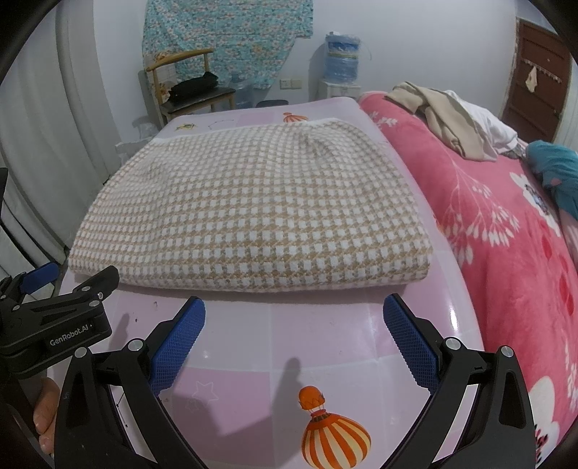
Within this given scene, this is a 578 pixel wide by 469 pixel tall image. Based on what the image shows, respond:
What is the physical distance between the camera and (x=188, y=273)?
0.184 metres

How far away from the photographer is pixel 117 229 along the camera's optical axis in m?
0.224

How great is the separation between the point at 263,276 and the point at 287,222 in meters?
0.051

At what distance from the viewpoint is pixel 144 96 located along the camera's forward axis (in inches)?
47.15

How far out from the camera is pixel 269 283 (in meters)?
0.185

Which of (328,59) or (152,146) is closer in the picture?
(152,146)

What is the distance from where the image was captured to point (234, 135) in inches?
12.29

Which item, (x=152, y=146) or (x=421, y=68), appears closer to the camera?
(x=152, y=146)

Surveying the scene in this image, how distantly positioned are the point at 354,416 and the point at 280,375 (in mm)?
73

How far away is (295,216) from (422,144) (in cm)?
32.9

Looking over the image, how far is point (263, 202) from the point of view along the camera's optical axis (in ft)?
0.681

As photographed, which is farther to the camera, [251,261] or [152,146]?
[152,146]

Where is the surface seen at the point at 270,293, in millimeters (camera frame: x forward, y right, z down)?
(208, -22, 54)

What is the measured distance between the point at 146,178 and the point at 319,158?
25.9 cm

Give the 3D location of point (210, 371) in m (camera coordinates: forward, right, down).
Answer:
(0.159, -0.073, 0.118)

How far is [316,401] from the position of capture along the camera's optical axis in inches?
5.57

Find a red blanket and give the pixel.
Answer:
(505, 234)

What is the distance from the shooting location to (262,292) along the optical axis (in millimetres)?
194
